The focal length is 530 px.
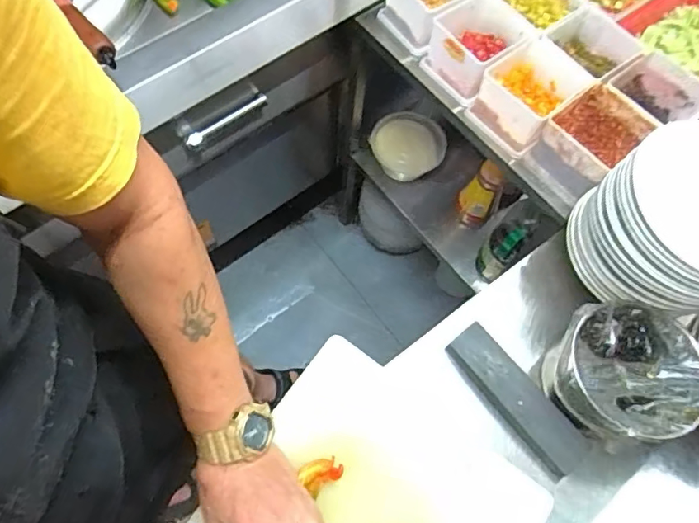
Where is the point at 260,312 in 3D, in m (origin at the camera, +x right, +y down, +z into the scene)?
(-0.279, 0.158, 1.634)

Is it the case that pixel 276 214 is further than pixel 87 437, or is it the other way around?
pixel 276 214

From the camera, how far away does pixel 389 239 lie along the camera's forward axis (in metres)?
1.457

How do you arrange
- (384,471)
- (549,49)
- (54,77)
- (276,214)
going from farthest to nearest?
(276,214), (549,49), (384,471), (54,77)

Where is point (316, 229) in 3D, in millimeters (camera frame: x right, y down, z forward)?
(-103, -98, 1611)

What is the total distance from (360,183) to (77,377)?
1039 millimetres

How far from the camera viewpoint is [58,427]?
14.11 inches

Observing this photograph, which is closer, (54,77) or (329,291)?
(54,77)

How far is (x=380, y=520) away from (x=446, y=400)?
0.164 metres

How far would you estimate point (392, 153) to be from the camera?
1.192m

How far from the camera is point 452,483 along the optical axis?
0.555 metres

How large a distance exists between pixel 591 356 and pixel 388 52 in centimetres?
57.1

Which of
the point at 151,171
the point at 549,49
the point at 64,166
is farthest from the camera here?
the point at 549,49

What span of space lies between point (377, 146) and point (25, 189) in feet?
3.100

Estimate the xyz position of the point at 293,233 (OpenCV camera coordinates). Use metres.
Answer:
(-0.175, -0.086, 1.618)

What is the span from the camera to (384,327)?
5.194 feet

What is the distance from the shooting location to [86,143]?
31.4 centimetres

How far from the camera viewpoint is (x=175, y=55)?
0.808m

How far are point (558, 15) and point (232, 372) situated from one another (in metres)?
0.716

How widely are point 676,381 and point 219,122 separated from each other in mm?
759

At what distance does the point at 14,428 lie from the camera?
0.308m

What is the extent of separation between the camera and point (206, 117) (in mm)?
892

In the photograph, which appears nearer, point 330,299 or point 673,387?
point 673,387
